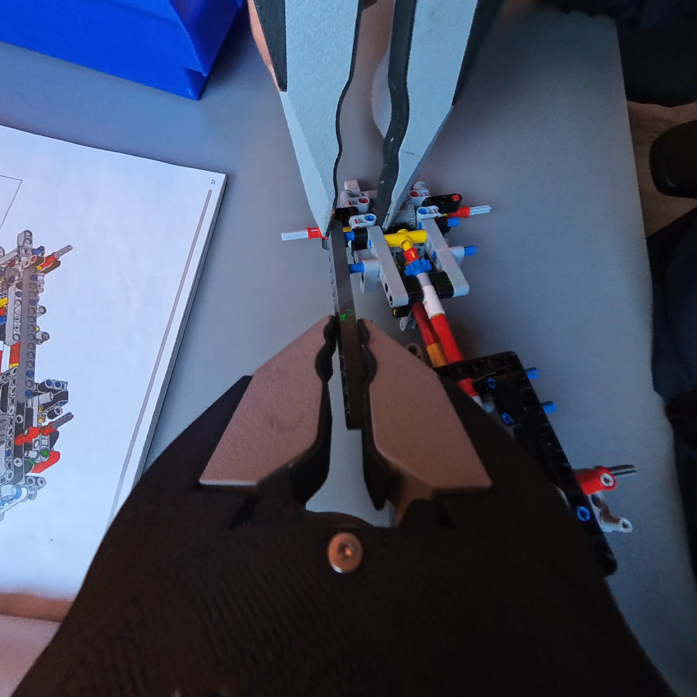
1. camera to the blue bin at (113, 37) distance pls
0.174 m.
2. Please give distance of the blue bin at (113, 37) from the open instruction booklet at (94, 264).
0.135 m.
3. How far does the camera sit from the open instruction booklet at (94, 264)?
0.176 m.
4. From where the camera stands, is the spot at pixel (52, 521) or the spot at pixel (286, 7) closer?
The spot at pixel (286, 7).
